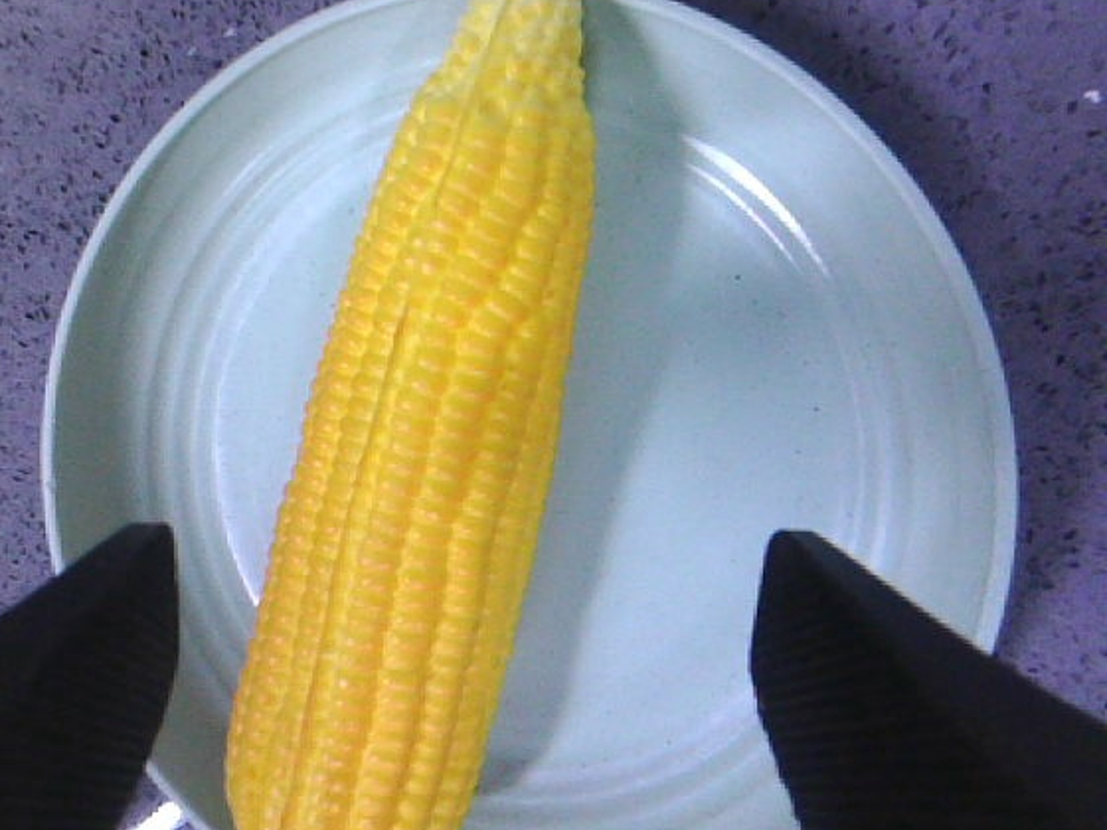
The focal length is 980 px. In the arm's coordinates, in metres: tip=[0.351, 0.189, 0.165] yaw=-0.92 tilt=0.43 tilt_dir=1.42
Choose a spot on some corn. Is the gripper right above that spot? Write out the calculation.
Corn: pixel (420, 485)
Where the gripper would land: (591, 475)
Error right in the image ≈ -0.022 m
Error up in the image ≈ 0.004 m
Image right, in the arm's axes = (cos(yaw), sin(yaw)) = (cos(-0.92), sin(-0.92)) = (0.606, -0.796)
Image up, in the arm's axes = (-sin(yaw), cos(yaw)) = (0.796, 0.606)
Move = error right * image right + error up * image up = -0.022 * (0.606, -0.796) + 0.004 * (0.796, 0.606) = (-0.010, 0.020) m
Goal = tip + move = (0.351, 0.189) + (-0.010, 0.020) = (0.341, 0.209) m
Distance to move = sqrt((-0.010)^2 + 0.020^2) = 0.022 m
Lined up (within 0.02 m)? 0.022 >= 0.02, so no
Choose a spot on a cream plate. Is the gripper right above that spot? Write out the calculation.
Cream plate: pixel (787, 366)
Where the gripper would land: (591, 475)
Error right in the image ≈ 0.037 m
Error up in the image ≈ 0.024 m
Image right, in the arm's axes = (cos(yaw), sin(yaw)) = (cos(-0.92), sin(-0.92)) = (0.606, -0.796)
Image up, in the arm's axes = (-sin(yaw), cos(yaw)) = (0.796, 0.606)
Move = error right * image right + error up * image up = 0.037 * (0.606, -0.796) + 0.024 * (0.796, 0.606) = (0.042, -0.015) m
Goal = tip + move = (0.351, 0.189) + (0.042, -0.015) = (0.393, 0.174) m
Distance to move = sqrt(0.042^2 + (-0.015)^2) = 0.045 m
Lined up (within 0.02 m)? 0.045 >= 0.02, so no
